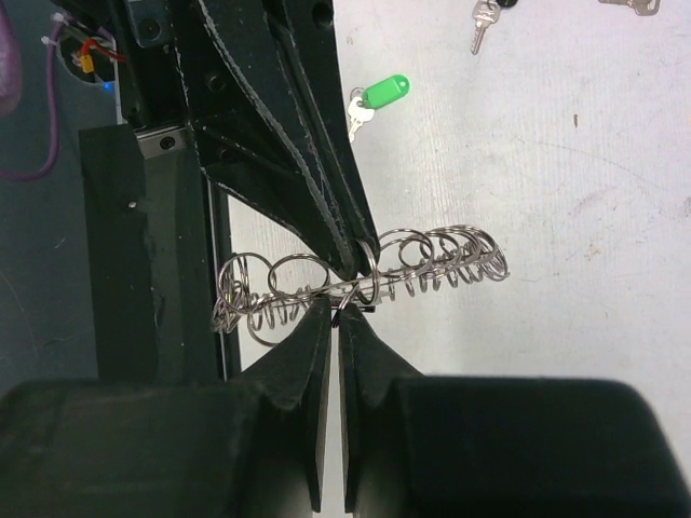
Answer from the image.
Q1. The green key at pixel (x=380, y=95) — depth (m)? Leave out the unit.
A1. 0.415

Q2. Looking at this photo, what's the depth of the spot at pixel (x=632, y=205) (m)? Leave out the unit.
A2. 0.394

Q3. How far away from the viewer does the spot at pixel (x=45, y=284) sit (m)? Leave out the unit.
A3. 0.460

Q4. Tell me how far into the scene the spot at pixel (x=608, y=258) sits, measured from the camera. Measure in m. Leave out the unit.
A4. 0.396

